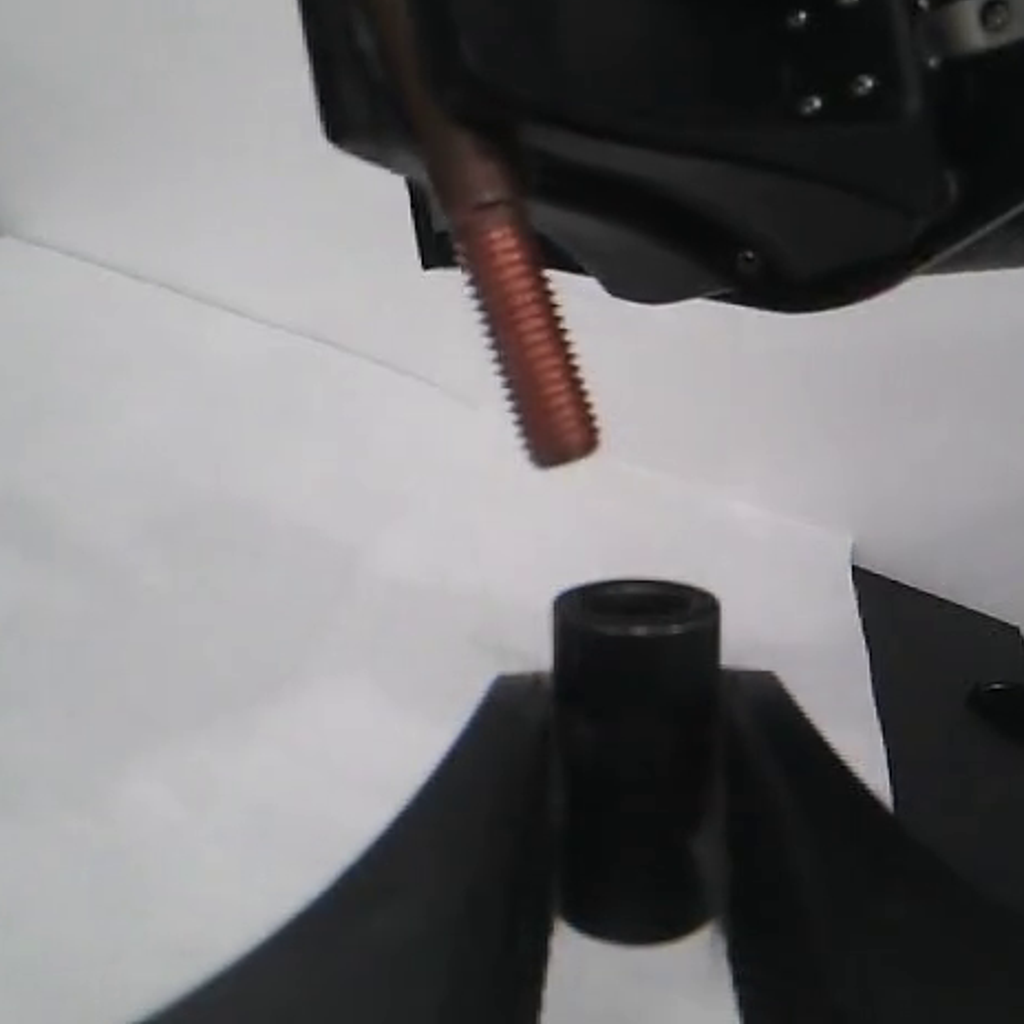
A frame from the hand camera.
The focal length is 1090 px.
<question>i wonder if the black sleeve is wider than 3 centimeters
Answer yes or no.</question>
<answer>No.</answer>
<question>Next: the copper bolt or the black sleeve, which is closer to the camera?</question>
<answer>black sleeve</answer>
<question>What would a ruler say the black sleeve is, lengthwise in centimeters? Roughly is fine. Leave out the unit.</question>
<answer>4</answer>
